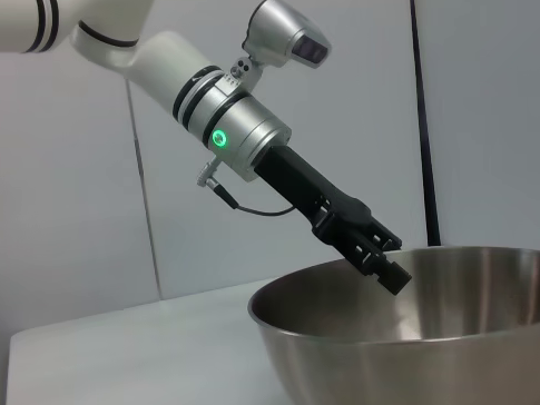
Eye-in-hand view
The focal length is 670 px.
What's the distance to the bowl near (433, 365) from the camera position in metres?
roughly 0.367 meters
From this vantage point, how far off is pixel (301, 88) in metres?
roughly 0.907 meters
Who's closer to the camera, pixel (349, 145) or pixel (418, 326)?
pixel (418, 326)
